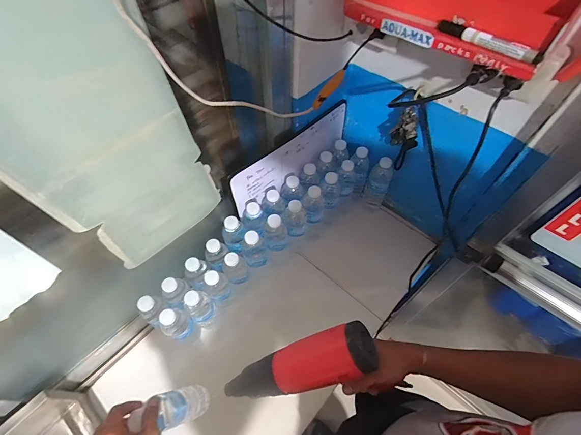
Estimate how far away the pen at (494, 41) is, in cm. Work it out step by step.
Edge pixels: (438, 24), (541, 59)
Real size parallel to the image plane: about 14.3 cm
Size in pixels = sqrt((541 - 438)^2 + (59 - 24)^2) = 109 px
Focal length: about 300 px
Depth = focal length * real size / size in pixels = 300 * 14.3 / 109 = 39.4 cm
